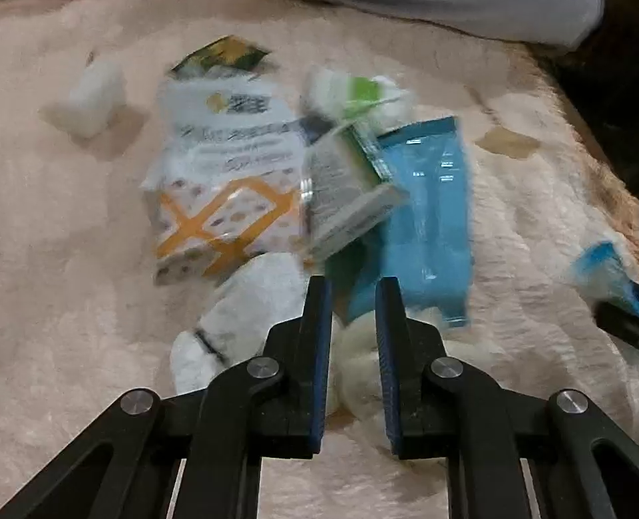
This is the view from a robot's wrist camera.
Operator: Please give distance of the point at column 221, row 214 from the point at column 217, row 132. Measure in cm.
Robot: 5.4 centimetres.
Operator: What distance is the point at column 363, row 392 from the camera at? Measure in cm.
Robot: 19.3 centimetres.
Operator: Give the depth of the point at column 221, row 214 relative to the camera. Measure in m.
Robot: 0.202 metres.
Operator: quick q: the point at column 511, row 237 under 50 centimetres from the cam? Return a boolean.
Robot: True
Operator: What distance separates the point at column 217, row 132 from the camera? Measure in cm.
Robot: 22.1 centimetres.
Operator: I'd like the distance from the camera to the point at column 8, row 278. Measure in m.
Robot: 0.205 metres.
